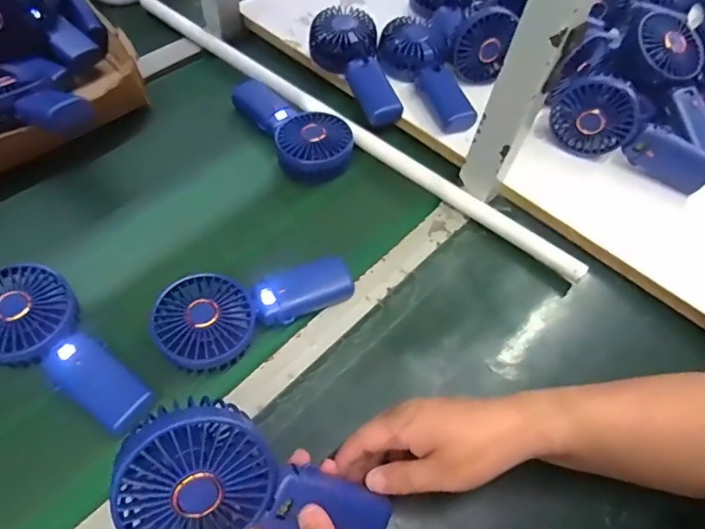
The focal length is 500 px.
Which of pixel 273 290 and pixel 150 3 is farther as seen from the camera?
pixel 150 3

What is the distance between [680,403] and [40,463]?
865 millimetres

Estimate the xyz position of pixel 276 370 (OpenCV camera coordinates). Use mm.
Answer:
(-69, 96, 446)

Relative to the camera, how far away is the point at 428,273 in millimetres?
506

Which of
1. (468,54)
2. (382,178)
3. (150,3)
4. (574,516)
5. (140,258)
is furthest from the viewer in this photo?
(150,3)

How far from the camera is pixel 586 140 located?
23.48 inches

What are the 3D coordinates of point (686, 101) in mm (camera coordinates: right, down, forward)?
(378, -184, 586)

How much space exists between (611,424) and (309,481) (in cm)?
20.9

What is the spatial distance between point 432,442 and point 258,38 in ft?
1.928

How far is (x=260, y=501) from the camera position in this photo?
11.61 inches

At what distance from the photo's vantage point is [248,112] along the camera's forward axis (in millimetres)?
608

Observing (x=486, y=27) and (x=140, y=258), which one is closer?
(x=140, y=258)

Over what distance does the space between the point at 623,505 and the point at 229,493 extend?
319mm

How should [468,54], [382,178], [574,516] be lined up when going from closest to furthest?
1. [574,516]
2. [382,178]
3. [468,54]

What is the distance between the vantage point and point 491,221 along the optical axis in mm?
537

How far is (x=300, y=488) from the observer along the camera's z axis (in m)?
0.310

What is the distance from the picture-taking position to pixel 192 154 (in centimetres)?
69.7

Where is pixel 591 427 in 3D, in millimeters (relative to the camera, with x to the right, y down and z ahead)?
(162, 110, 345)

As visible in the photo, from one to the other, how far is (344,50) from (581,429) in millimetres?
498

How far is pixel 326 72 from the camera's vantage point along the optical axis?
2.149 ft

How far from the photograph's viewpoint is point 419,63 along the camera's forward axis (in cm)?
62.5

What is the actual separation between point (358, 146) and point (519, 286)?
23.8cm

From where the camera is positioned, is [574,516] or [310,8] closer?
[574,516]
